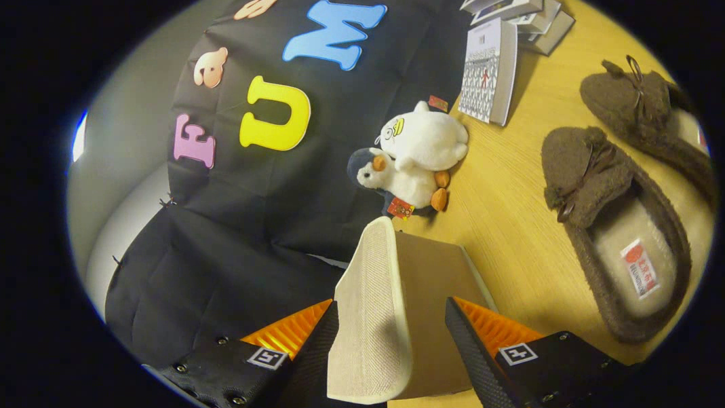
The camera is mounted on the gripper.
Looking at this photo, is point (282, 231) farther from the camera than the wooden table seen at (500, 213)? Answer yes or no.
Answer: yes
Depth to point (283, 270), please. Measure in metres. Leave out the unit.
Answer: 0.795
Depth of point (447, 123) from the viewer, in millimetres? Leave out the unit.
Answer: 406
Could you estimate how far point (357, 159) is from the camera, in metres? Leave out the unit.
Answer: 0.440
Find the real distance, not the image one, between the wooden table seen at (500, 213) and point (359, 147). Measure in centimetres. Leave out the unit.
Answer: 52.4
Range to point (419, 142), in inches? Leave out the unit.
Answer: 16.1
